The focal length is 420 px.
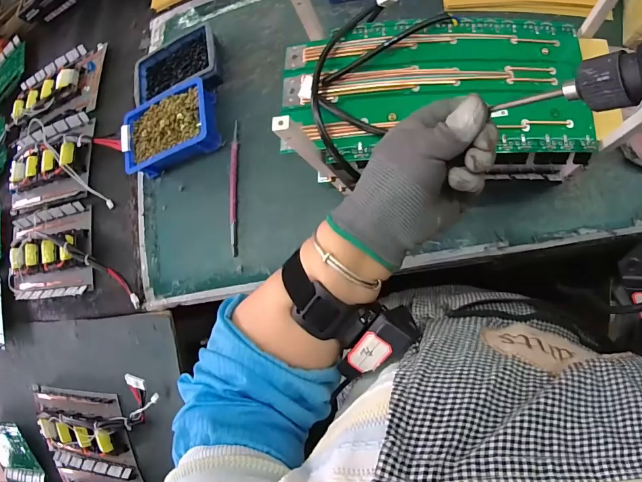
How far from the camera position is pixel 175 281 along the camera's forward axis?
1.920 feet

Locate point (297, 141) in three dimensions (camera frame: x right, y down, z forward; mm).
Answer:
(-21, -78, 325)

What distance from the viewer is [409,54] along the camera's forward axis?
354mm

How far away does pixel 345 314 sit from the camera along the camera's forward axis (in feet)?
0.978

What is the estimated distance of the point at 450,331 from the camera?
29.1 centimetres

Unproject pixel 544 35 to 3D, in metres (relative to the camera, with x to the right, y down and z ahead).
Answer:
(0.200, -0.202, 0.318)

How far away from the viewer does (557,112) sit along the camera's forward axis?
1.027 ft

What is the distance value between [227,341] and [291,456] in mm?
99

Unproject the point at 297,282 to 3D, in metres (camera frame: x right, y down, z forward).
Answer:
(-0.018, 0.030, 0.304)

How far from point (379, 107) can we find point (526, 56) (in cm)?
14.8

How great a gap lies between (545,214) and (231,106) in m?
0.463

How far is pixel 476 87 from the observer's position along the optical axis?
33.4 cm

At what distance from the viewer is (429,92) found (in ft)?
1.136

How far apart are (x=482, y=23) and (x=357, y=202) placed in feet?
0.736

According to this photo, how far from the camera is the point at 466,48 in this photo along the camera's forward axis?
338 mm

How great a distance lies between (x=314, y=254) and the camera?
0.981ft
